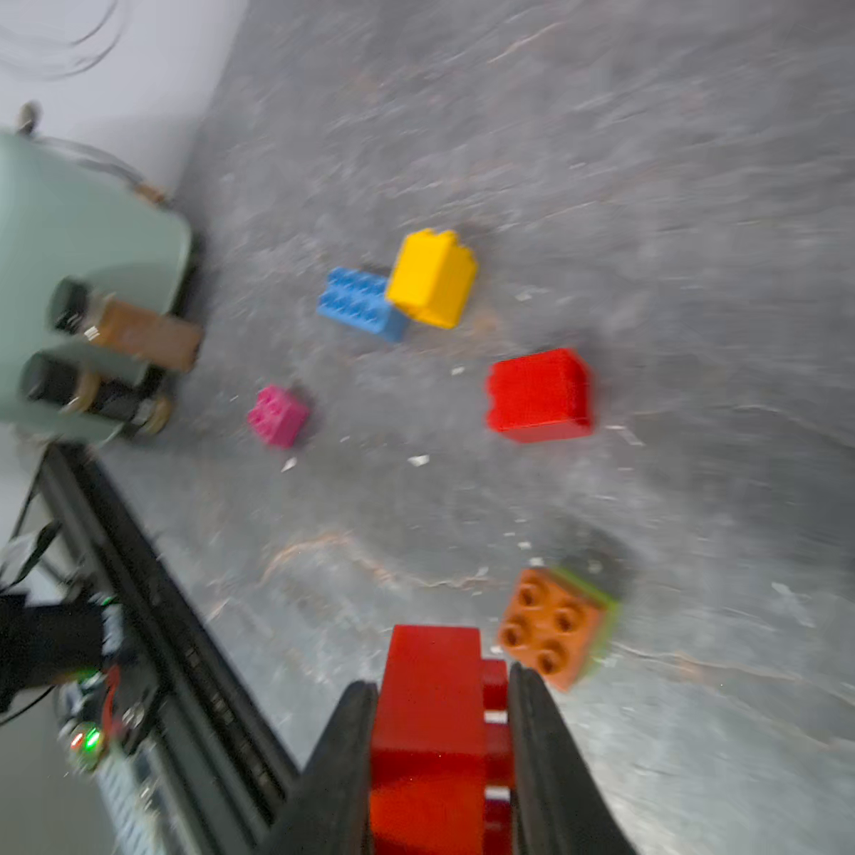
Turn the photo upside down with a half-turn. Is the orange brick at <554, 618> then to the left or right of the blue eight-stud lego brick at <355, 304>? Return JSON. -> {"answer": "left"}
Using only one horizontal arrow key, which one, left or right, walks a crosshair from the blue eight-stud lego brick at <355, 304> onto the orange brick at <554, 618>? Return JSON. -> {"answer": "right"}
